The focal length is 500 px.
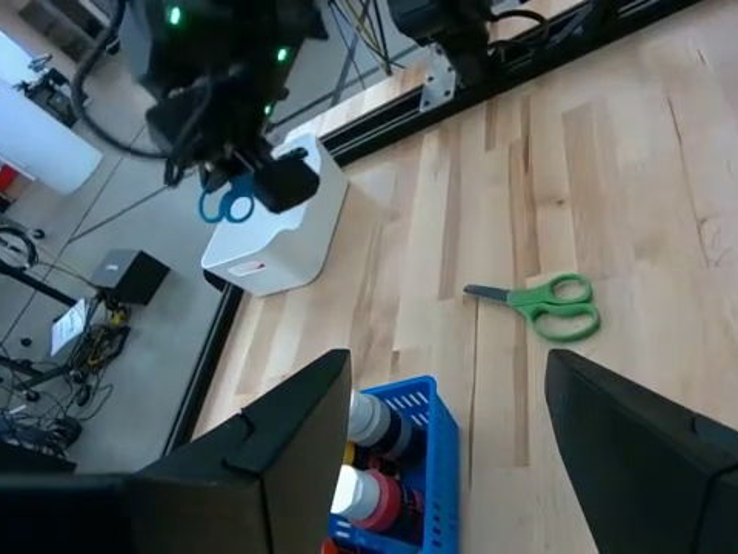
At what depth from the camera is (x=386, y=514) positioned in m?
0.291

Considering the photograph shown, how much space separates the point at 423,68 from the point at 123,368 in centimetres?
286.4

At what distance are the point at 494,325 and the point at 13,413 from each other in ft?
11.193

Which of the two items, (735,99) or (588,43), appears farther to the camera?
(588,43)

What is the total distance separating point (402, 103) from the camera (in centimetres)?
68.3

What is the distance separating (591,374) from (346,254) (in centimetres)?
51.6

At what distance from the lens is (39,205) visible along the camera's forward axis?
5.817 metres

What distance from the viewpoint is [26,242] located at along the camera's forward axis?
3.199m

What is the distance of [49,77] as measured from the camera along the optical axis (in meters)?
5.632

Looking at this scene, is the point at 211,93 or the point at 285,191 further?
the point at 285,191

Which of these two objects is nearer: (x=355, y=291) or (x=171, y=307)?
(x=355, y=291)

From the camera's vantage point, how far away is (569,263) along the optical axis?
39.3 centimetres

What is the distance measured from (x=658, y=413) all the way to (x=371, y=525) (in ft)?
0.834

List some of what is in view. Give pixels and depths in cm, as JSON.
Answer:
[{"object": "white bin", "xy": [286, 239], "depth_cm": 57.0}]

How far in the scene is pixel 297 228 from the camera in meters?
0.582

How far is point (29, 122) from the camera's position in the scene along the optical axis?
17.266 feet

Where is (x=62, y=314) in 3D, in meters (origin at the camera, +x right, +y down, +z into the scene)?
(-2.177, 0.269, 3.687)

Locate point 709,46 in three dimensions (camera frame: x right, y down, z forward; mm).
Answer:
(308, -208, 426)
